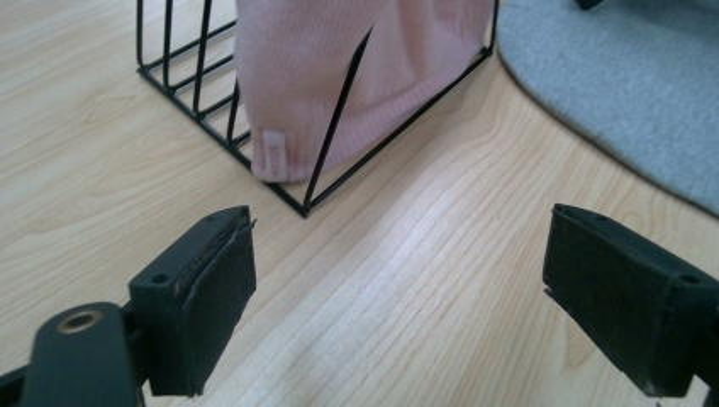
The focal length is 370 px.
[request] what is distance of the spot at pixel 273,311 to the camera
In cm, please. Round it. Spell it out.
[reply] seventeen centimetres
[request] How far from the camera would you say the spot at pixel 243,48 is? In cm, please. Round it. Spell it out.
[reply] fourteen centimetres
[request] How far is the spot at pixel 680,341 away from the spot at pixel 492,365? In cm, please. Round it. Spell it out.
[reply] eleven centimetres
